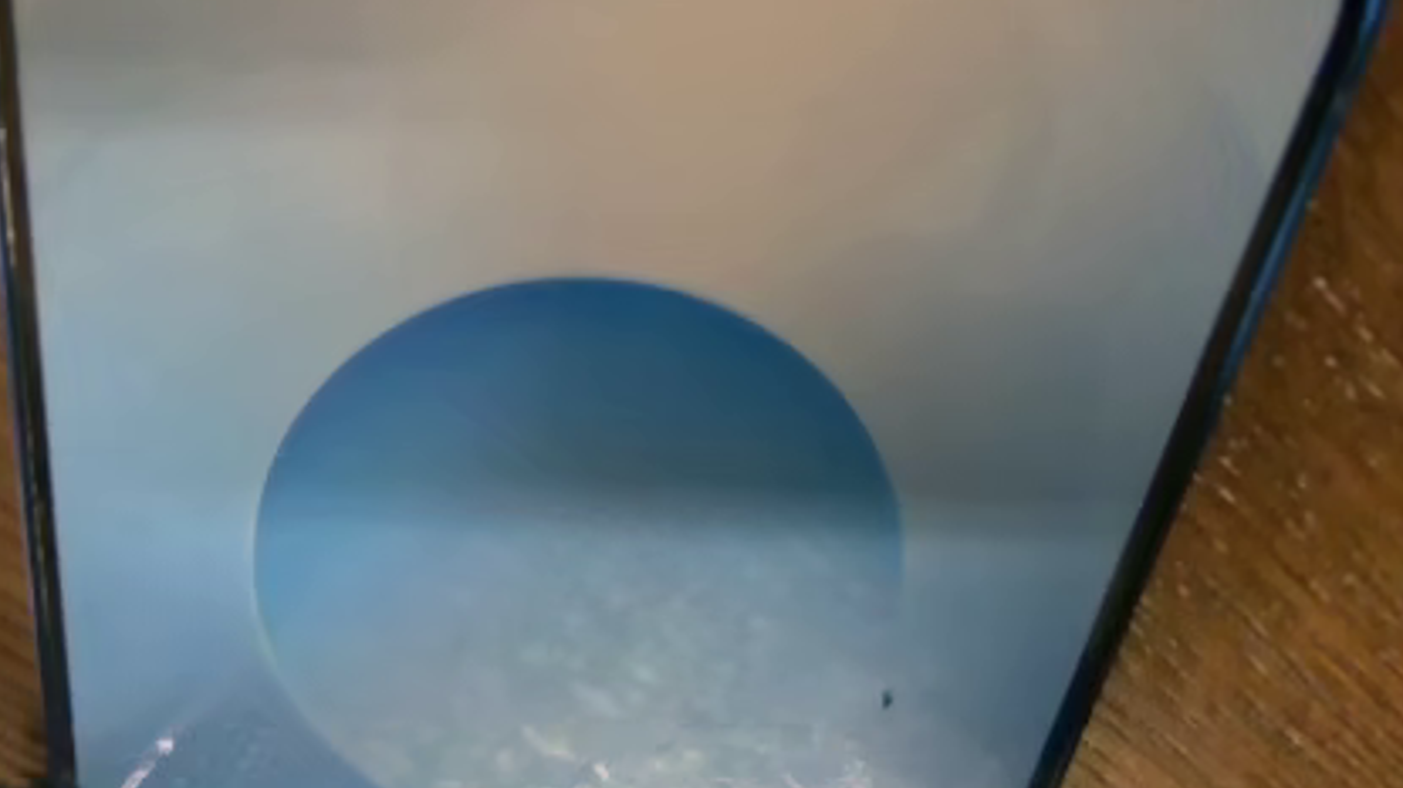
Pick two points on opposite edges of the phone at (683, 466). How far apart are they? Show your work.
Actual size ≈ 7.8 cm
Edges: (25, 466), (1188, 466)
Apparent size = 1188 - 25 = 1163 px
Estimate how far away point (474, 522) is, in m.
0.07
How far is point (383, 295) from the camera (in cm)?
6.6
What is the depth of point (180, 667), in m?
0.08
